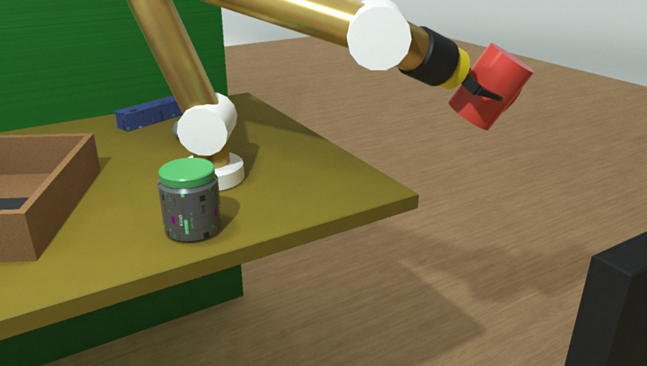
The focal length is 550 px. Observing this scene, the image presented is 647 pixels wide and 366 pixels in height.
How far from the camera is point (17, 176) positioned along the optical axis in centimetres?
100.3

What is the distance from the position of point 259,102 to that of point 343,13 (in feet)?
2.28

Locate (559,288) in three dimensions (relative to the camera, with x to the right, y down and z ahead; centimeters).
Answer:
(86.3, 38.6, 202.3)

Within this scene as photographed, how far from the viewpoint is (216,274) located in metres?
1.89

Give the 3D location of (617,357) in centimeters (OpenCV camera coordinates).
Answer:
(55.4, 33.0, 104.3)

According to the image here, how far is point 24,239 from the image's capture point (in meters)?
0.75

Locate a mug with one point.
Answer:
[495, 79]

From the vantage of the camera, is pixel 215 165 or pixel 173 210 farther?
pixel 215 165

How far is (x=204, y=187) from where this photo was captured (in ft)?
2.55

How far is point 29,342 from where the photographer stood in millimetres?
1628

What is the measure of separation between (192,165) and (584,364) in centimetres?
83.3

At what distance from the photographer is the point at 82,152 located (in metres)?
0.94

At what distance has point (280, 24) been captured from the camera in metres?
0.79

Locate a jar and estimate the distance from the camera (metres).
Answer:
(189, 200), 0.771 metres

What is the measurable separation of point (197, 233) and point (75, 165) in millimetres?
275

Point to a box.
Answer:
[147, 113]

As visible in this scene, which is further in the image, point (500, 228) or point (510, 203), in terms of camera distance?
point (510, 203)

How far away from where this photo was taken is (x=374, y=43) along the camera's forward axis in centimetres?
72.6

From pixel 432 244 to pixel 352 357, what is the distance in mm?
745
